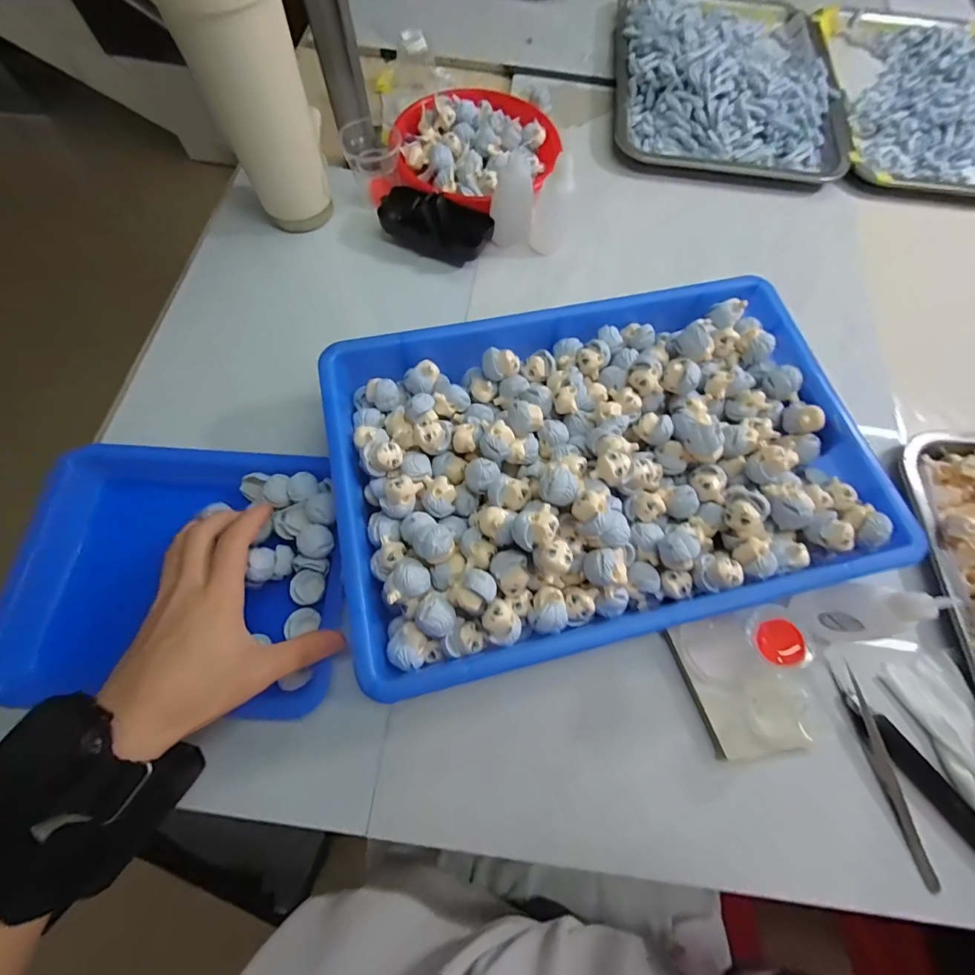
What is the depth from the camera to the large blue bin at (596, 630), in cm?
30.7
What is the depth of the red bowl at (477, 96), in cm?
45.0
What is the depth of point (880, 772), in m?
0.268
